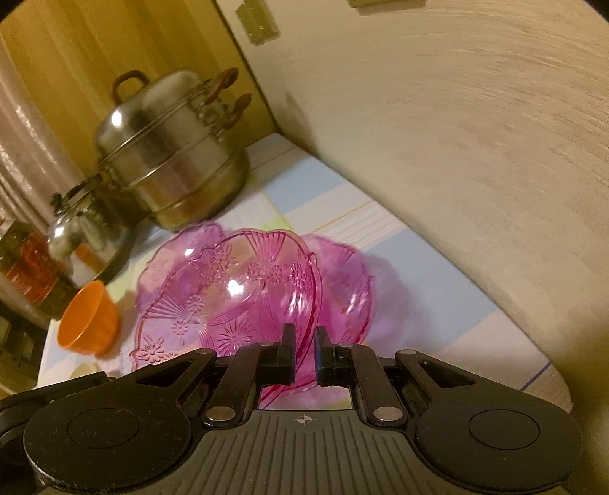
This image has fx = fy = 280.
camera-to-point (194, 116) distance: 40.6 centimetres.
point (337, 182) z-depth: 44.3 centimetres.
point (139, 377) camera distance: 6.9 centimetres.
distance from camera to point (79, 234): 49.0 centimetres.
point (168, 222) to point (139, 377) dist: 49.7 centimetres.
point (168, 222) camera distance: 50.6 centimetres.
